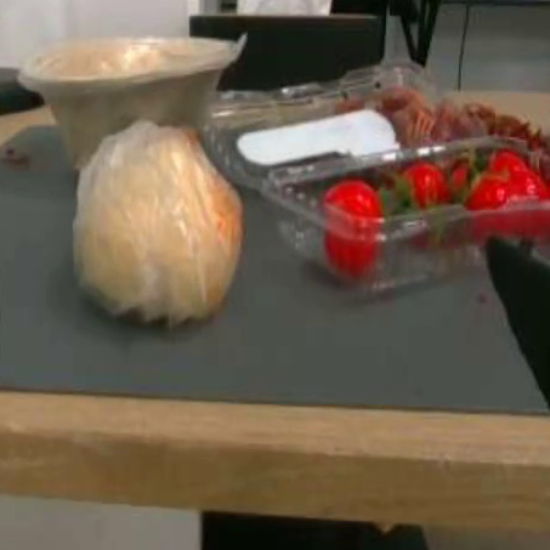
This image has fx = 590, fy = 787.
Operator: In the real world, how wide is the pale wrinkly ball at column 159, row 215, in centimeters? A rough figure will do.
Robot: 7 cm.
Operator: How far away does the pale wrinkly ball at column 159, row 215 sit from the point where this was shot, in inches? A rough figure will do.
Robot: 10 in.
